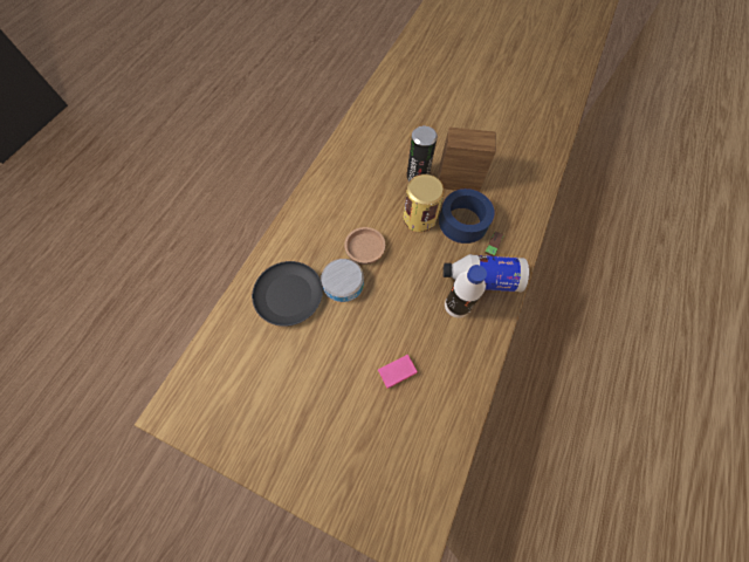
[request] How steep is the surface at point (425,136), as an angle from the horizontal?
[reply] approx. 2 degrees
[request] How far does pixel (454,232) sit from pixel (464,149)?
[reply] approx. 16.8 centimetres
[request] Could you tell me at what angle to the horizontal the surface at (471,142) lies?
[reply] approx. 1 degree
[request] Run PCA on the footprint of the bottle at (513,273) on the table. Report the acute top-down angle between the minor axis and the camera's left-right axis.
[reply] approx. 87 degrees
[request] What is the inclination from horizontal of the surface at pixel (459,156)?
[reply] approx. 90 degrees
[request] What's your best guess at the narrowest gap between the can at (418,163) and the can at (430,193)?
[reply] approx. 5.4 centimetres
